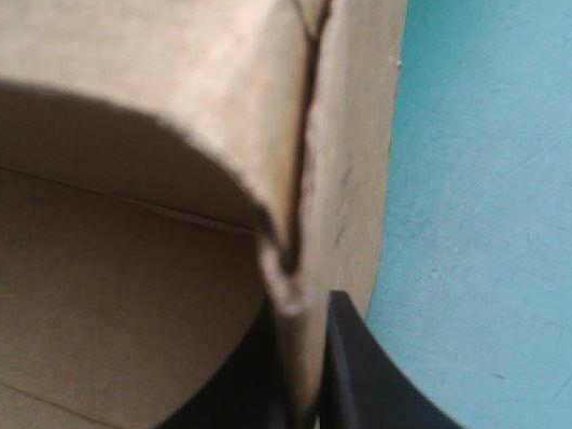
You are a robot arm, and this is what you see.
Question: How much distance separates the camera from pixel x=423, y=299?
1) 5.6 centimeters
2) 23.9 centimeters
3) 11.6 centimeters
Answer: 2

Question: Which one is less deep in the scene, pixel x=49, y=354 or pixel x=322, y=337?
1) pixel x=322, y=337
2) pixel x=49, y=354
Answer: 1

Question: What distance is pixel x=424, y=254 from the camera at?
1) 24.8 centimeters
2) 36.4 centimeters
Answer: 1

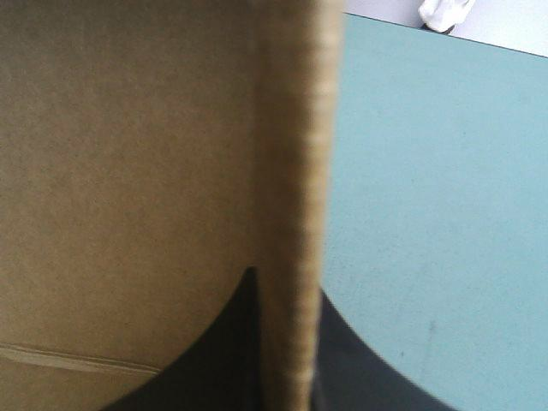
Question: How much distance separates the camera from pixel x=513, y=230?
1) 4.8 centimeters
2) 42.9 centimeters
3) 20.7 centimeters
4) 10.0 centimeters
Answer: 2

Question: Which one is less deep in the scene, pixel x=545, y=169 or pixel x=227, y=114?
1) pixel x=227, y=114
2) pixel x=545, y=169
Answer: 1

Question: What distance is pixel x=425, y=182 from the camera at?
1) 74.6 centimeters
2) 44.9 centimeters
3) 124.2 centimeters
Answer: 2

